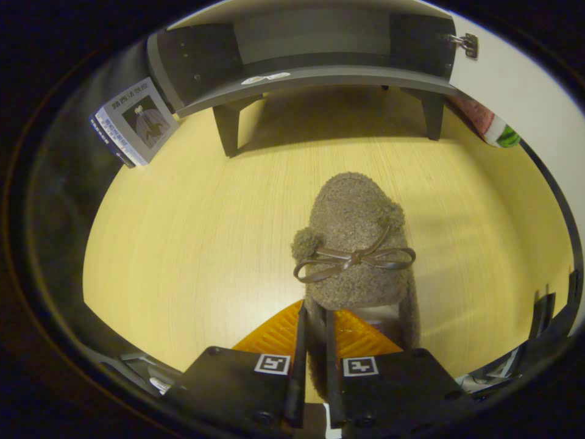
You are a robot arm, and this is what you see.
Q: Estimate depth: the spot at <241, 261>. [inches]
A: 8.2
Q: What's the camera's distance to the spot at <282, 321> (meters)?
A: 0.119
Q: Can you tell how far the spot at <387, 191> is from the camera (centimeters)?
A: 21.3
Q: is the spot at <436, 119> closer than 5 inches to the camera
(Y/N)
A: N
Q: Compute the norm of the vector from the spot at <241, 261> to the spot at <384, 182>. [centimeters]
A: 19.7
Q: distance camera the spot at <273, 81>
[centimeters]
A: 16.7
